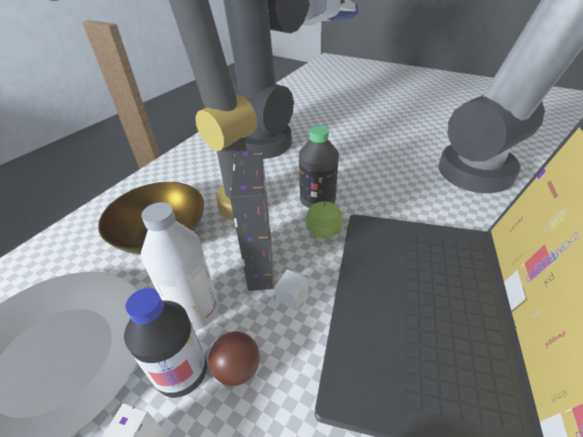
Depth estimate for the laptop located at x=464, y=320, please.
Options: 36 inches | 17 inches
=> 17 inches
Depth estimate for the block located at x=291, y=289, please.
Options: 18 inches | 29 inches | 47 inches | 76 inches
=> 18 inches
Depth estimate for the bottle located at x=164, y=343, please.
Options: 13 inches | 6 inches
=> 13 inches
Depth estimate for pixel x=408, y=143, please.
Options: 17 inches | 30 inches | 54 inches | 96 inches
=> 30 inches
